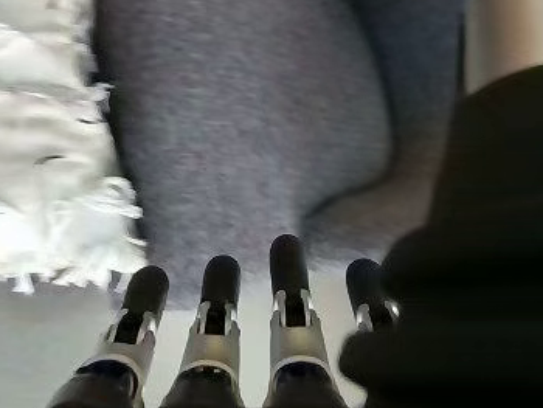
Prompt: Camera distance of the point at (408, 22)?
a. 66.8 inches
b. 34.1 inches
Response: b

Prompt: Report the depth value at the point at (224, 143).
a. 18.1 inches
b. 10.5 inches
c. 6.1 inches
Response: a

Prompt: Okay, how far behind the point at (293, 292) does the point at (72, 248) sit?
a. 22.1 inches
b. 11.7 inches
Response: b

